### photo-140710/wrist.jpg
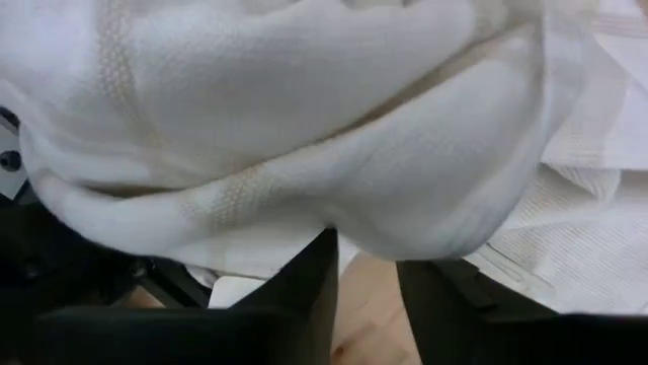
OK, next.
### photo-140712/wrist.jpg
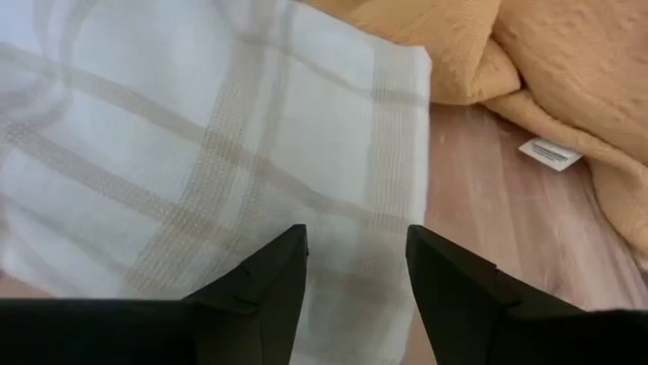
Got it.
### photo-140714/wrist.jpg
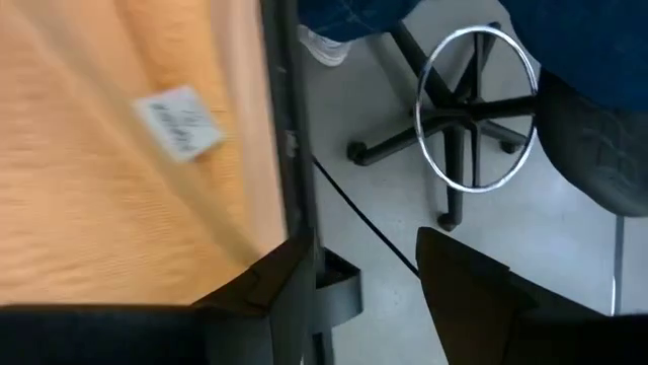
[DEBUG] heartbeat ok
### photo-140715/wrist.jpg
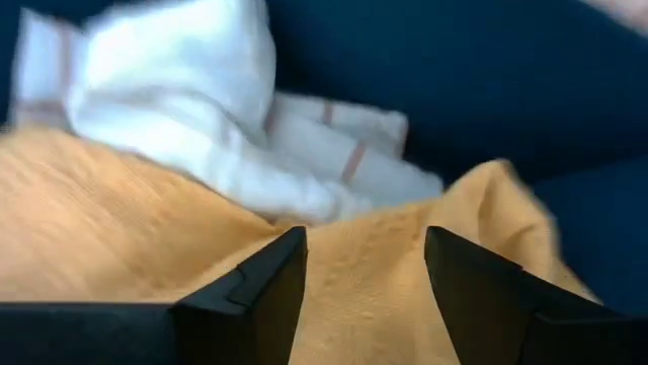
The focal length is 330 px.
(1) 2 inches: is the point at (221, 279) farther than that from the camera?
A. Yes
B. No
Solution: A
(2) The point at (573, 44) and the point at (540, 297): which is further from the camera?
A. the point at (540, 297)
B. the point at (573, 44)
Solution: B
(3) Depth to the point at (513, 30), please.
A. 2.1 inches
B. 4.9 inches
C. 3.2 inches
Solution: B
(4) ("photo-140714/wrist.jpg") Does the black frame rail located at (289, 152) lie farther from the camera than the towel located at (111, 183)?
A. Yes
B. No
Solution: A
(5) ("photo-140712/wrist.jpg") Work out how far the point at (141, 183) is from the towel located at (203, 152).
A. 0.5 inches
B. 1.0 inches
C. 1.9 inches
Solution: B
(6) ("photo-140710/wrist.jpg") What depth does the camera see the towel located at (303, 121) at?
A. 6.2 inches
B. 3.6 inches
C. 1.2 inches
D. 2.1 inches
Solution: B
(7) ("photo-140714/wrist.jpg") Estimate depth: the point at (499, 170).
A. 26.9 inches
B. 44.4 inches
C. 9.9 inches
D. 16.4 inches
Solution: B
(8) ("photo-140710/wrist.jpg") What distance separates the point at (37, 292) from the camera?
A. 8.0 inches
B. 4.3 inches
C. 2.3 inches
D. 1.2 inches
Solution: B
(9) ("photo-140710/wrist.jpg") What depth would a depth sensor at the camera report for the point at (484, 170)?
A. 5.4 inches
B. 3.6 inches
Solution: B
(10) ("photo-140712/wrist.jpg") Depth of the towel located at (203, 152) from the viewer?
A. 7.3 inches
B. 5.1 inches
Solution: B
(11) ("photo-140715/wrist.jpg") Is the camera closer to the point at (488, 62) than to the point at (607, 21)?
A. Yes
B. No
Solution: B
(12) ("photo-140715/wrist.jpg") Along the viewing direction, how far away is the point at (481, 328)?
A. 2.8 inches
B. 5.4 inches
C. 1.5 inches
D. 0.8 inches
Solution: A
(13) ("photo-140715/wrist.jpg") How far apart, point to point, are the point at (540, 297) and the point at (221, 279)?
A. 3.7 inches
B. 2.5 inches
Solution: B
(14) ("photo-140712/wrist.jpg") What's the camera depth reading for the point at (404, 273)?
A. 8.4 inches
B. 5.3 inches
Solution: B
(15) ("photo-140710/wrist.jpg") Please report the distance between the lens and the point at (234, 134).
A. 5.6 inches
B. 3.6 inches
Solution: B
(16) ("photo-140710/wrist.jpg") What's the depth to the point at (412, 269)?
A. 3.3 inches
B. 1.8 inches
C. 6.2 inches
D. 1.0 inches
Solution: A
